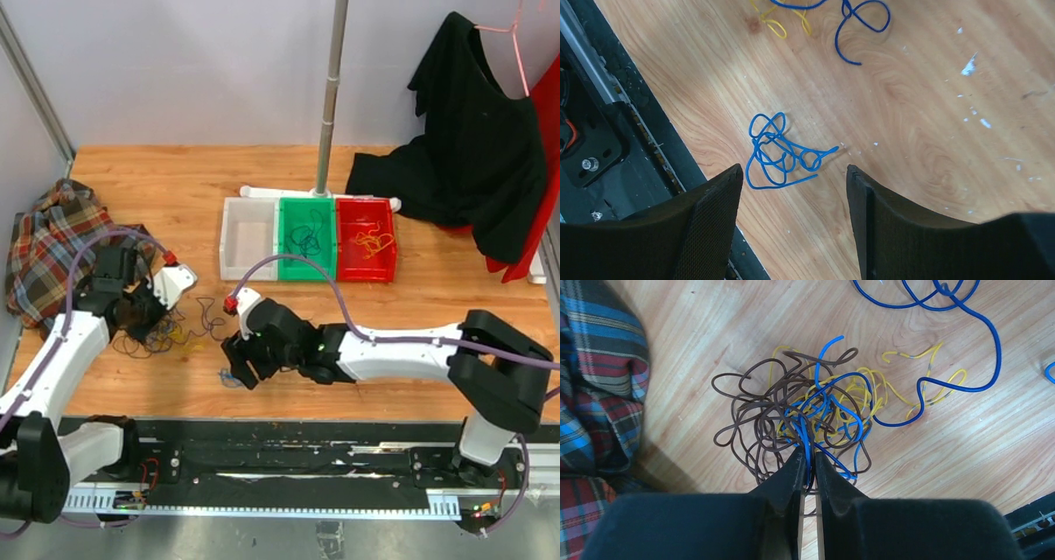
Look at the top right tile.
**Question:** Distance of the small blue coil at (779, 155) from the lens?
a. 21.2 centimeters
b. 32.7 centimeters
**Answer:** a

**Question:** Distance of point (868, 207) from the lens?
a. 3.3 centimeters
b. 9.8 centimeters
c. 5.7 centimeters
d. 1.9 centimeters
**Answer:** b

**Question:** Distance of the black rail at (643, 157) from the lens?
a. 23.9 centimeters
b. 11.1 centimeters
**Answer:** a

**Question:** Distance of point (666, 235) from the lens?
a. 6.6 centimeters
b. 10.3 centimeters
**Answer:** a

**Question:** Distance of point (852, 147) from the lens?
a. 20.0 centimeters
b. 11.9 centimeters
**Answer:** a

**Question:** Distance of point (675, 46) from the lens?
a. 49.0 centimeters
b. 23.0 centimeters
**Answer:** b

